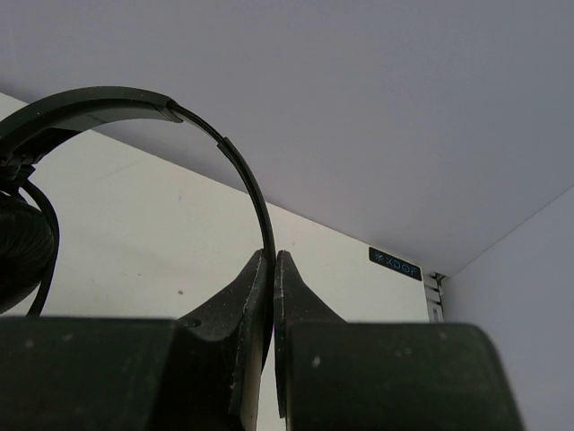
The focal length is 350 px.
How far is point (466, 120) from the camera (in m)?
0.466
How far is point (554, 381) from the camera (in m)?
0.428
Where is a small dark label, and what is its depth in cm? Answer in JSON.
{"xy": [395, 265], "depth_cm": 63.7}
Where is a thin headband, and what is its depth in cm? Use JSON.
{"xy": [242, 171], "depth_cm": 12.8}
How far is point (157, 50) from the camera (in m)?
0.469
